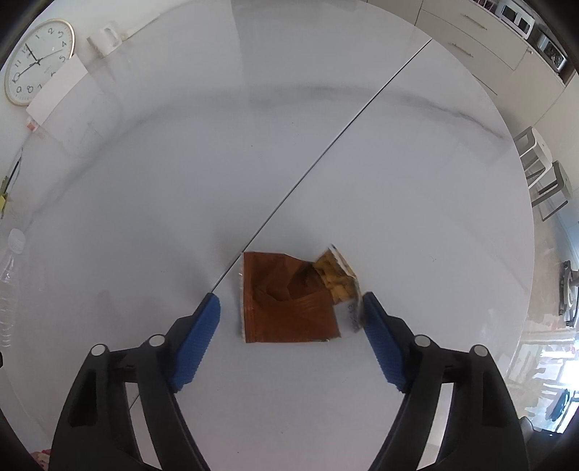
Operator: Point column 301, row 345 and point column 373, row 385: distance (inches)?
Robot: Close to 2.0 inches.
Operator: Camera distance of point column 373, row 385 (inches)?
Robot: It's 4.1 inches away.
Operator: How far from the camera would you say point column 271, row 241 is (inches)?
Robot: It's 5.1 inches away.
Operator: Guess how far point column 438, row 257 is from the lens. (Unit: inches)
Robot: About 4.9 inches from the camera.
Operator: what is distance of point column 359, row 208 to the camera
(Unit: inches)
Robot: 5.3 inches from the camera.
